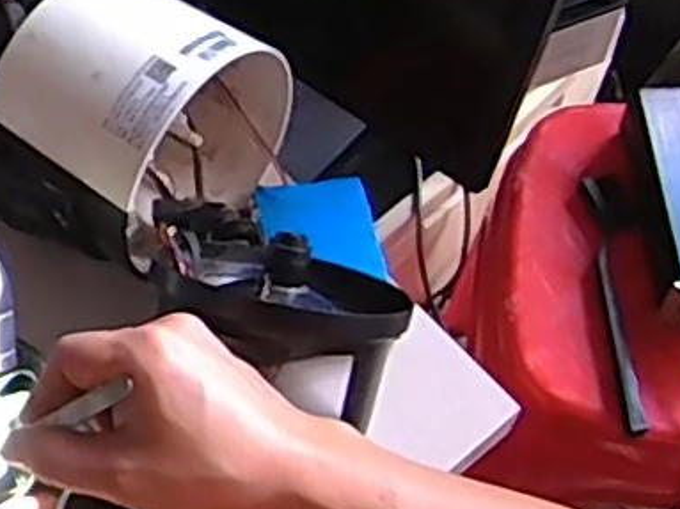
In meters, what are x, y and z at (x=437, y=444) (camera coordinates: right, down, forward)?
(0.052, 0.101, 0.536)

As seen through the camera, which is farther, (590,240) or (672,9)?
(672,9)

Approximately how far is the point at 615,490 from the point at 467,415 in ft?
0.45

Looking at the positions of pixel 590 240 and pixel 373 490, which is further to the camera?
pixel 590 240

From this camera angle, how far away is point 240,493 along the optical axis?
398 mm

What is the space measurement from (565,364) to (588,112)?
7.78 inches

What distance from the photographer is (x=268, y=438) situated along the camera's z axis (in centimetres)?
40.4

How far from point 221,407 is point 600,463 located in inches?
11.90

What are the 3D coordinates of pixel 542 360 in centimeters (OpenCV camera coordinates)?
(11.9, 6.3, 59.5)

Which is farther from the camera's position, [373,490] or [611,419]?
[611,419]

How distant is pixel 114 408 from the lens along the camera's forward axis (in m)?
0.41

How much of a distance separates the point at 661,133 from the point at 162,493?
39.7 centimetres

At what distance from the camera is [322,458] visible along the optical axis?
1.348 feet

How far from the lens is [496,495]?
0.43 meters

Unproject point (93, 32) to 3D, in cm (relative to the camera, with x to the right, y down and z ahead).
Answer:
(-12.2, -11.0, 49.3)

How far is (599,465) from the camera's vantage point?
2.013 feet

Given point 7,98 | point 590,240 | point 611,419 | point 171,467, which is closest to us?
point 171,467

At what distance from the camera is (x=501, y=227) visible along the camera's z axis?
2.177 feet

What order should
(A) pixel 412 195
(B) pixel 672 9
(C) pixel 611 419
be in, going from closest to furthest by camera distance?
(C) pixel 611 419 → (A) pixel 412 195 → (B) pixel 672 9

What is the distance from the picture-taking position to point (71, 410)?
41.7cm

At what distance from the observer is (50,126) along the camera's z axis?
1.628ft

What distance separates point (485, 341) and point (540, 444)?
0.07 m

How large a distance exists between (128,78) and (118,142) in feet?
0.10
